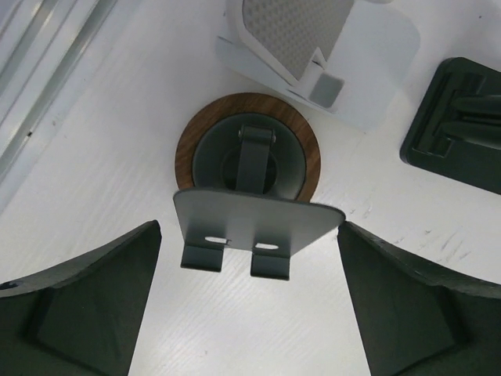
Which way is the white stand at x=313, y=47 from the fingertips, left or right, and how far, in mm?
Right 25 mm
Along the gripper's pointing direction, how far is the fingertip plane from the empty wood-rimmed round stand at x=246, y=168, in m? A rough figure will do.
0.04 m
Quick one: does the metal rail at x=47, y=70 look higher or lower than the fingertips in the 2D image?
Higher
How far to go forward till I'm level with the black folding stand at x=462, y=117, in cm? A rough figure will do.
6 cm
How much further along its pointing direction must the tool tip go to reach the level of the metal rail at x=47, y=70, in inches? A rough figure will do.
4 in
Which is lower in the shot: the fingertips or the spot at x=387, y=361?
The spot at x=387, y=361
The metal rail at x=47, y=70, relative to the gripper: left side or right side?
Left
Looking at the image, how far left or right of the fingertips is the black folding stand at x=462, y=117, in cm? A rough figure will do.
Right 12 cm
